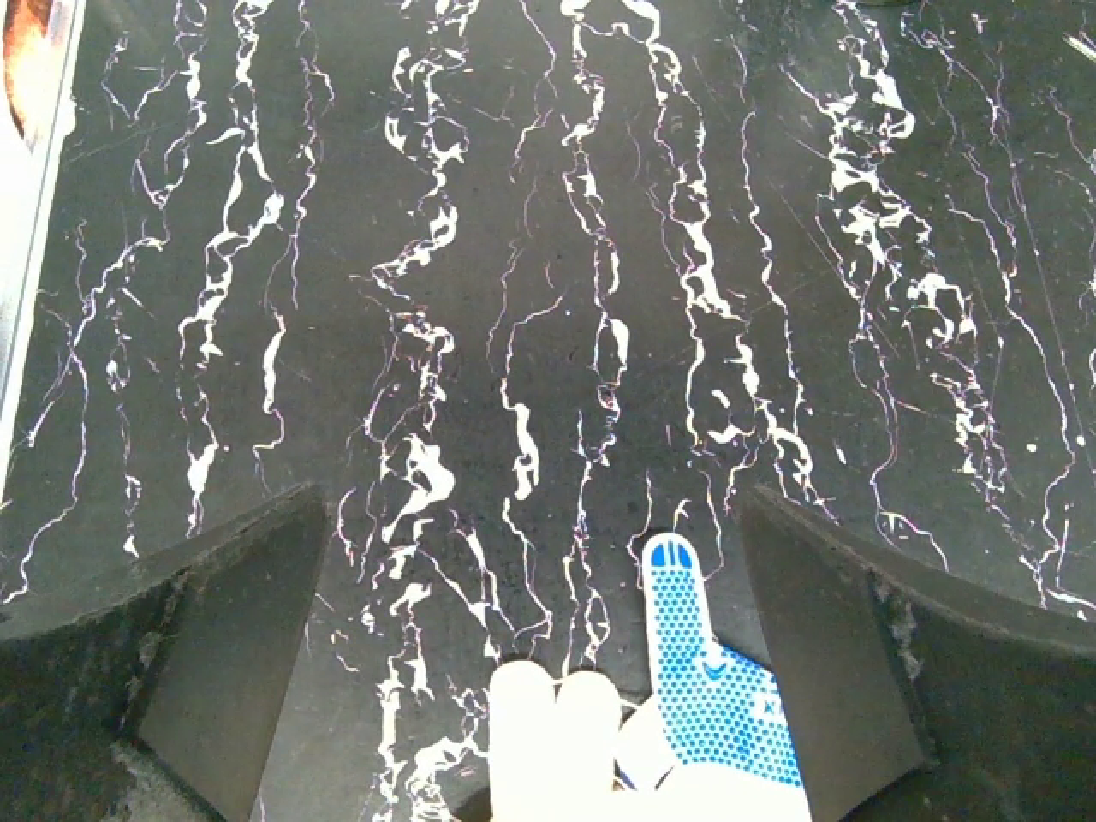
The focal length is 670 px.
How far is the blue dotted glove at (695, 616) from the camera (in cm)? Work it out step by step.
Physical span ≈ 10.9 cm
Edge pixels: (673, 534), (736, 767)
Span in the image = sqrt((736 - 673)^2 + (767 - 534)^2) = 241 px
Depth = focal length * physical span / span in the image = 670 * 10.9 / 241 = 30.3 cm
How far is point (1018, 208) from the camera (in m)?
0.39
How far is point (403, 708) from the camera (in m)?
0.33
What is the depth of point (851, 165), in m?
0.40
